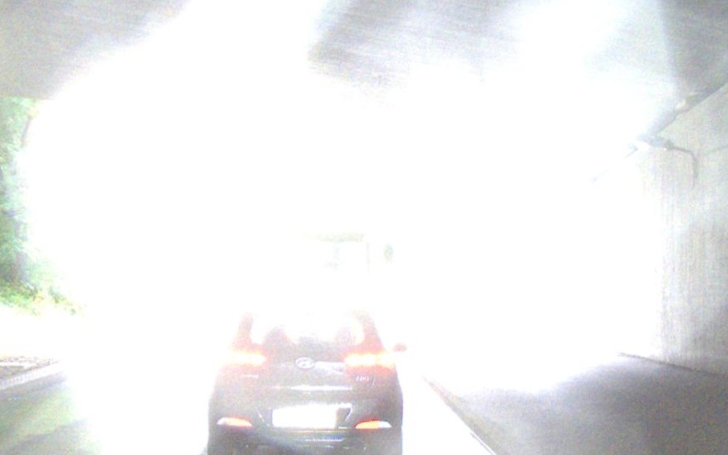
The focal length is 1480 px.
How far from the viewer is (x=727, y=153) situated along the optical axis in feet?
81.3

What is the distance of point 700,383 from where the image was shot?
22.5 metres

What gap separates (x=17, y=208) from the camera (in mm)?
35789

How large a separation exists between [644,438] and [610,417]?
7.68ft

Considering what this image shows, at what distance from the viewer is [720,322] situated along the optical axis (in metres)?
25.2

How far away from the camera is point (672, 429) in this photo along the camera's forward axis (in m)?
15.3

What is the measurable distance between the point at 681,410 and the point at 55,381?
11.2m

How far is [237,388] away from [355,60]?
1400cm

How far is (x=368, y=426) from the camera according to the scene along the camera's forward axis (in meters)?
12.2

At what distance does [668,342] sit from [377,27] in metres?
9.74

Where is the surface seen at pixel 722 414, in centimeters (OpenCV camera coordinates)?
(406, 202, 1675)

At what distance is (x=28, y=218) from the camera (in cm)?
3572

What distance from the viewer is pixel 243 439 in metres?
12.2

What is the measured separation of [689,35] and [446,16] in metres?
3.95

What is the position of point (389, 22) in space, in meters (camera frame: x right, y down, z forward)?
(0.39, -2.99, 22.81)

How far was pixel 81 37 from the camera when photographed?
78.6 ft

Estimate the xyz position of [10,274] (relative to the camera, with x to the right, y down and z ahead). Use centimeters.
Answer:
(-961, 121, 4001)
